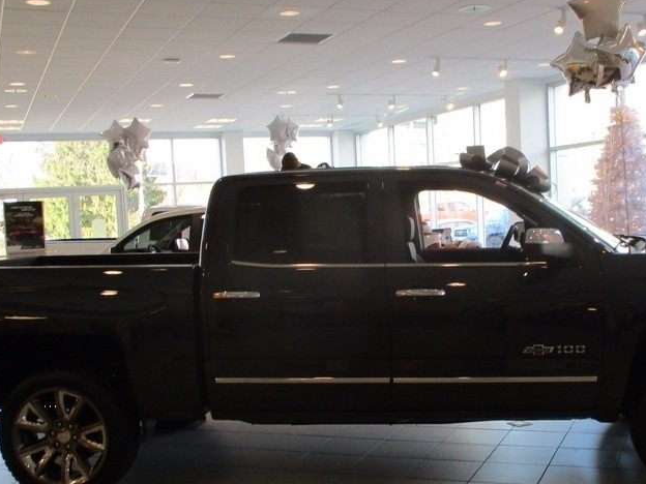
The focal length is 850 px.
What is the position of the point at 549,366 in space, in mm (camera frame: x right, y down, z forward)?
(1115, 614, 4120)

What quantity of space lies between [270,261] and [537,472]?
1.92 m

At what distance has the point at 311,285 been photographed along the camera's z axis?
14.2 ft

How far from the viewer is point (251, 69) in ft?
42.7

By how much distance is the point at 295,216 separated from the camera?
4.50 m

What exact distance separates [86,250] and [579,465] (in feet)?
29.3

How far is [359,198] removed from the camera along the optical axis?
446 cm

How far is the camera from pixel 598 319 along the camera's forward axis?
4.08m

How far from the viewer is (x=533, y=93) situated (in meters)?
15.9

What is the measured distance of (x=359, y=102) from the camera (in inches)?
694

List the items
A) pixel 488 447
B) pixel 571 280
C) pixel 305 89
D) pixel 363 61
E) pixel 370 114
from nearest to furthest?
pixel 571 280 → pixel 488 447 → pixel 363 61 → pixel 305 89 → pixel 370 114

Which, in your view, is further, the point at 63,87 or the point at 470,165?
the point at 63,87

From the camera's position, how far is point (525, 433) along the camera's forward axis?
5505 mm

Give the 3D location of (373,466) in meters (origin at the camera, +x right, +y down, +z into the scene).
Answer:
(0.30, 1.33, 4.96)

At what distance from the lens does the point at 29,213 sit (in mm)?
10409

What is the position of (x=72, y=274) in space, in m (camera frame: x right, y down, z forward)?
(-1.31, 0.17, 4.53)

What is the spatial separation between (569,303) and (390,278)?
2.92 ft

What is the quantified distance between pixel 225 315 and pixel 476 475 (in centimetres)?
168

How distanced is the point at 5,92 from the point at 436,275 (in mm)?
11682

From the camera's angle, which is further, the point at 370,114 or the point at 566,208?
the point at 370,114

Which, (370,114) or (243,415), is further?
(370,114)

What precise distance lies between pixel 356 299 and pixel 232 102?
12751 mm

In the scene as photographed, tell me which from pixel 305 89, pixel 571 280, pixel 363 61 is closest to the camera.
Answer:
pixel 571 280
